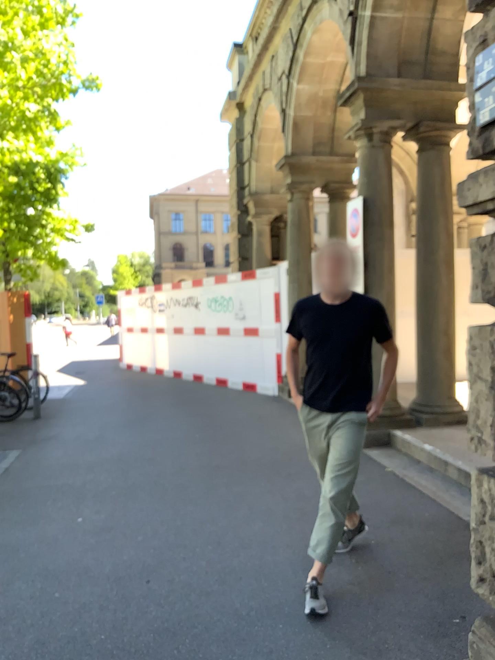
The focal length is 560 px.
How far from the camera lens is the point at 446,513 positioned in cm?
387

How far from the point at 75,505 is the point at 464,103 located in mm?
3832

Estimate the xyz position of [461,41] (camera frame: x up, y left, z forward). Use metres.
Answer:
(0.97, -0.72, 1.88)

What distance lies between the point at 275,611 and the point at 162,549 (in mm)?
1011

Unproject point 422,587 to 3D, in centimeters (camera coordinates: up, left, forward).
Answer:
(-134, -90, 287)

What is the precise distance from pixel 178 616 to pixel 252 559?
2.20 feet

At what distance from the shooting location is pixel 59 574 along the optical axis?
318cm

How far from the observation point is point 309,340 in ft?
9.75

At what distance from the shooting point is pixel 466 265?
1951mm

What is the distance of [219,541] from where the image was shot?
139 inches

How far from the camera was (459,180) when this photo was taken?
6.38 ft

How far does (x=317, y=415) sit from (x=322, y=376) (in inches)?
8.2

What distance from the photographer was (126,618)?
269 cm

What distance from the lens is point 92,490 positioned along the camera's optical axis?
466cm

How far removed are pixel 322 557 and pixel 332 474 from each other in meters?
0.39

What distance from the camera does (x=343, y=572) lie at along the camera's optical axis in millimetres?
3025

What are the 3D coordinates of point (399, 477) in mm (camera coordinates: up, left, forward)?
(-1229, -1247, 4598)
